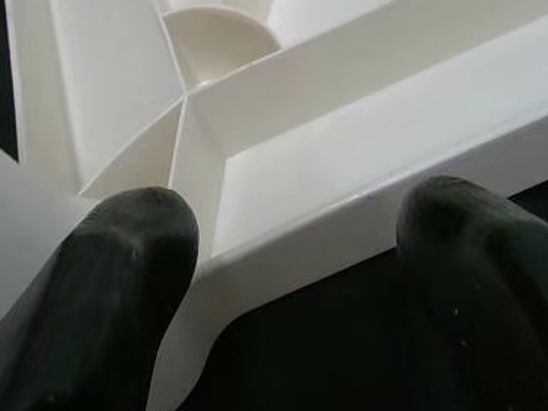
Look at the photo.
how much behind pixel <54, 289> is pixel <478, 59>
(in inches) -> ~3.5 inches
What's the depth to pixel <233, 198> (inches)? -> ~6.0 inches
How far would I have to move to get from pixel <233, 198> to pixel <54, 289> in a straight line (inches)? -> ~3.5 inches
Give me the depth of pixel <506, 73>. (in inches) -> ~5.9 inches
Distance, pixel <478, 59> to pixel <405, 207> (inches)? -> ~3.0 inches
checking depth order, pixel <360, 365> or pixel <405, 207> nearer the camera? -> pixel <405, 207>
